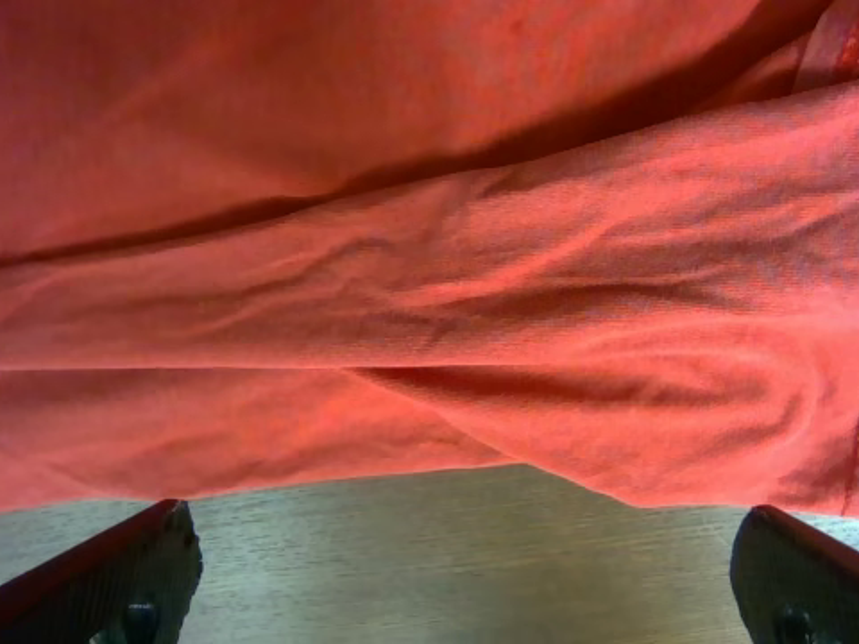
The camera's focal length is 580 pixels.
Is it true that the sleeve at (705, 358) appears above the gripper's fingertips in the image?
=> yes
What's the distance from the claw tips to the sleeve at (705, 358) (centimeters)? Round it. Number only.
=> 13
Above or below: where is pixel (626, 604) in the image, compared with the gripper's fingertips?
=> below
